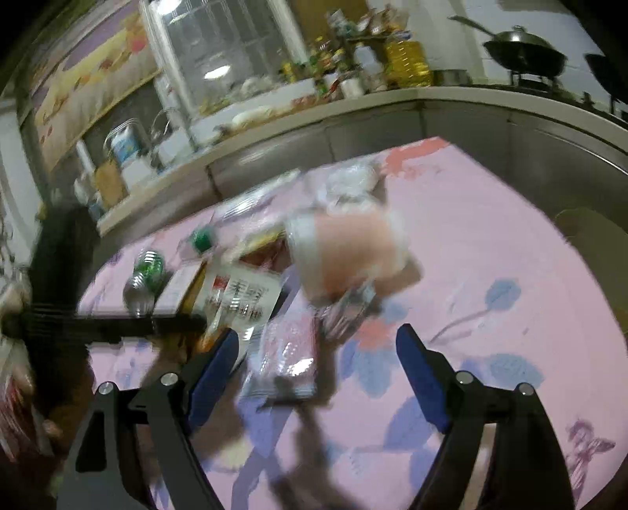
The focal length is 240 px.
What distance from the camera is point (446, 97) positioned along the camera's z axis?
504mm

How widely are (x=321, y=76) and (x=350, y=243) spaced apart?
1.189 meters

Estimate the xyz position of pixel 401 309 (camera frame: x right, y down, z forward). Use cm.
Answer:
(6.8, 3.2, 18.2)

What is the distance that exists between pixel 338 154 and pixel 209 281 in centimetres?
64.1

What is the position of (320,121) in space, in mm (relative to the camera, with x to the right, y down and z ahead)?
(16, -455, 646)

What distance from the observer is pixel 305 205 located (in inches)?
14.34

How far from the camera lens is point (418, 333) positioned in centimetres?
16.2

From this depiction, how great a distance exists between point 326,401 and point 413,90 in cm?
91.2

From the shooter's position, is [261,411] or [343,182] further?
[343,182]

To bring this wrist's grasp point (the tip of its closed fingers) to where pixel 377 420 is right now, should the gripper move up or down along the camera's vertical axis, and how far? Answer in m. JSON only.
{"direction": "down", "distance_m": 0.061}

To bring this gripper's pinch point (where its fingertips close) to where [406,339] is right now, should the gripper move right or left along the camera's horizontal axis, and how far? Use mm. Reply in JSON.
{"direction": "right", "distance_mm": 42}

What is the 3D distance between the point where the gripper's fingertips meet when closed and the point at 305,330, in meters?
0.036

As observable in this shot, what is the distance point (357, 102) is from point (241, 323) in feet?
2.415

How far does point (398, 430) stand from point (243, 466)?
113 mm

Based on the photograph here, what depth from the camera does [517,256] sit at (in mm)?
166

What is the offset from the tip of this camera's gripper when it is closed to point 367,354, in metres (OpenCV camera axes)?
(0.037, 0.026, 0.037)

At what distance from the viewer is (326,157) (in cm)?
71.6

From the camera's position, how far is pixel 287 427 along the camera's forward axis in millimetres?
144

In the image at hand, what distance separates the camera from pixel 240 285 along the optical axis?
0.231 metres

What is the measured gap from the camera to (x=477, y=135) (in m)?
0.490

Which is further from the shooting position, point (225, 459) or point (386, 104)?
point (386, 104)

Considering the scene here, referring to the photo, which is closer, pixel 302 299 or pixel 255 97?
pixel 302 299

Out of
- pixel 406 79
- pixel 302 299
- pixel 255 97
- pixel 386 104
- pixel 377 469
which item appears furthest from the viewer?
pixel 255 97

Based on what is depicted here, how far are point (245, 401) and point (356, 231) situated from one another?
16.2 centimetres

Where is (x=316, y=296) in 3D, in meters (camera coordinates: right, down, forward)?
(0.001, 0.022, 0.190)

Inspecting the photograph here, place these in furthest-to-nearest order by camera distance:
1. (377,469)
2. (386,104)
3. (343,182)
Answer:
1. (386,104)
2. (343,182)
3. (377,469)

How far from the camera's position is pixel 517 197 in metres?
0.211
